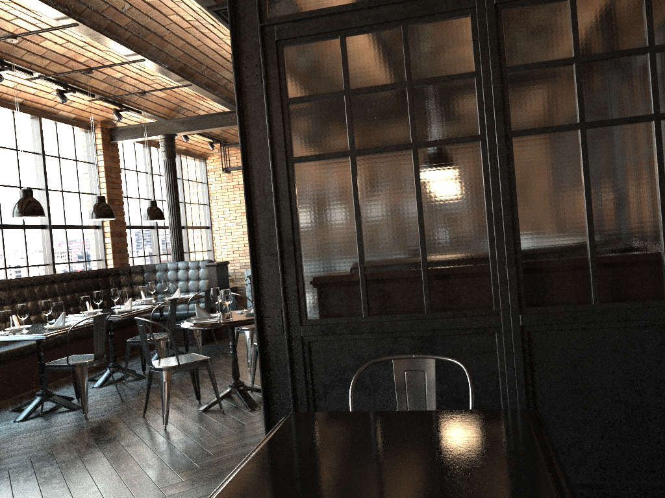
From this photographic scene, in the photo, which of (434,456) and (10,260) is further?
(10,260)

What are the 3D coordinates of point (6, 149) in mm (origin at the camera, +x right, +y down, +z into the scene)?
(-4304, -1315, 7595)

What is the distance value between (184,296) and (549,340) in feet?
18.2

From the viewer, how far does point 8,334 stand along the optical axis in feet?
16.4

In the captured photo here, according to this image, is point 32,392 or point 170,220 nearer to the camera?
point 32,392

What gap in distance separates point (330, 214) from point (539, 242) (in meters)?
1.02

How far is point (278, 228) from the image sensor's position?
9.68 ft

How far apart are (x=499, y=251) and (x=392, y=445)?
4.59 ft

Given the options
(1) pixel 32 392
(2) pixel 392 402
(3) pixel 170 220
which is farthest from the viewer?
(3) pixel 170 220

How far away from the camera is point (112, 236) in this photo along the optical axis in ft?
30.9

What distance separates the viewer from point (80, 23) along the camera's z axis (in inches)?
205

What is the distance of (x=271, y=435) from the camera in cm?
177

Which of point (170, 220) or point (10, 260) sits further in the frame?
point (170, 220)

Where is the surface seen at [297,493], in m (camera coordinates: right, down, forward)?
(-0.08, 0.57, 1.34)

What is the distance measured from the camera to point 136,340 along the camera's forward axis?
611cm

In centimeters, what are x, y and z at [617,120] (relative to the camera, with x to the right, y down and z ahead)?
(129, -58, 260)

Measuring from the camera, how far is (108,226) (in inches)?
369

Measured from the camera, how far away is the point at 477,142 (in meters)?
2.75

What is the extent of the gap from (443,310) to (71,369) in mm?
3642

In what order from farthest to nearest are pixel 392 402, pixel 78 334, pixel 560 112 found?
pixel 78 334 → pixel 392 402 → pixel 560 112

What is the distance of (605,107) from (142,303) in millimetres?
5936

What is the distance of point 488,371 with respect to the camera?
2774mm

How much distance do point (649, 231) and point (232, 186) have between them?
11.4 m
